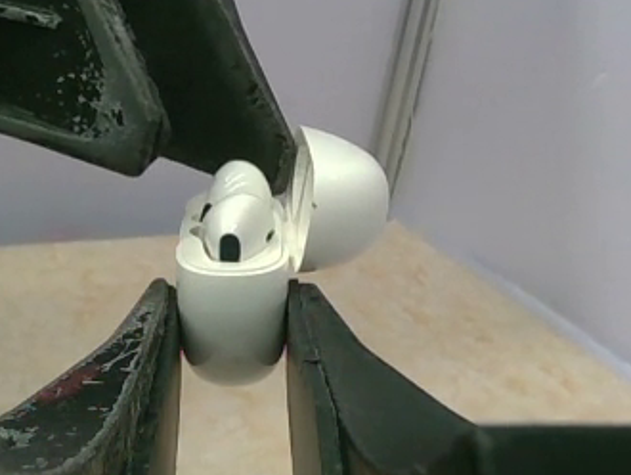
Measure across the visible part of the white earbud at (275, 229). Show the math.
True span ≈ 4.6 cm
Opposite edges: (184, 344), (345, 142)
Apparent span = √((345 − 184)² + (344 − 142)²) = 258 px
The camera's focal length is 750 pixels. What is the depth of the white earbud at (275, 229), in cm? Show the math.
Depth = focal length × true span ÷ apparent span = 750 × 4.6 ÷ 258 = 13.4 cm
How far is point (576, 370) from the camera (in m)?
0.69
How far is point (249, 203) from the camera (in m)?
0.13
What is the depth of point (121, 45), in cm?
13.9
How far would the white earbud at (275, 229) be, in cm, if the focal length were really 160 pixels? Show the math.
Depth = focal length × true span ÷ apparent span = 160 × 4.6 ÷ 258 = 2.9 cm
